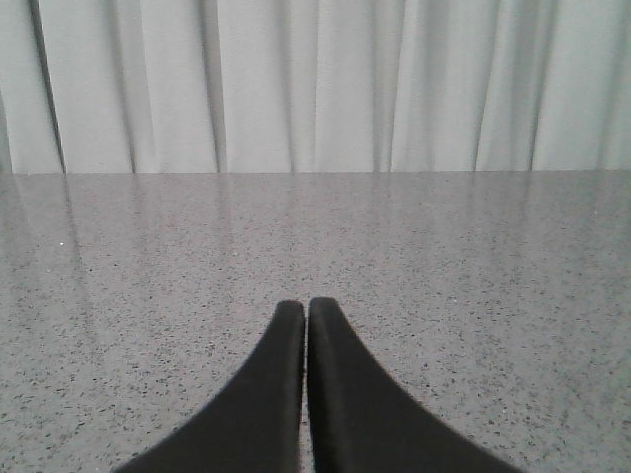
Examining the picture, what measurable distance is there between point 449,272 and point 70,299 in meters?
0.320

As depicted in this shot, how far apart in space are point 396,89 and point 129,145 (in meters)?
0.417

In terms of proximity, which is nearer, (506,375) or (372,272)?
(506,375)

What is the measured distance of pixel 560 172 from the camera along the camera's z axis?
751 millimetres

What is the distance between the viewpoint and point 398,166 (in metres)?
0.762

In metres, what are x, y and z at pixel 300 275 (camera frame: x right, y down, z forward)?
(-0.013, 0.035, 0.439)

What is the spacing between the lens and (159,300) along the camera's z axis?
39.9cm

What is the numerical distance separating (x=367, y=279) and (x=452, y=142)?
1.352 ft

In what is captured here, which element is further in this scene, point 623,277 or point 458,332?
point 623,277

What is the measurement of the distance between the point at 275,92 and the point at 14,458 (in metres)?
0.585

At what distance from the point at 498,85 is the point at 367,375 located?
72.2cm

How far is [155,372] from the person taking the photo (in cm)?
31.5

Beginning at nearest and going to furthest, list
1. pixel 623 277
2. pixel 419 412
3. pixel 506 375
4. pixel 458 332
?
pixel 419 412
pixel 506 375
pixel 458 332
pixel 623 277

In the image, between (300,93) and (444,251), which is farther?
(300,93)

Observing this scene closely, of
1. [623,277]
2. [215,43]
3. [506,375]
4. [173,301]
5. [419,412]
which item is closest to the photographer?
[419,412]

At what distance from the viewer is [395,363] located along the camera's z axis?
1.058 feet

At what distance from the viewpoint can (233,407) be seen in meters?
0.074

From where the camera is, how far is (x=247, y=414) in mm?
71

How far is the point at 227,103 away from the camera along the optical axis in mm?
723

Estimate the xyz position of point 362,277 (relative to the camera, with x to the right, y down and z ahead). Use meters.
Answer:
(0.041, 0.036, 0.434)

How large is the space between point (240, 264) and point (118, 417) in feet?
0.653

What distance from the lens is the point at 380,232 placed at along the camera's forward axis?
532 mm

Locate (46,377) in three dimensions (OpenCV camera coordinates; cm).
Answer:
(-16.7, 8.8, 31.0)
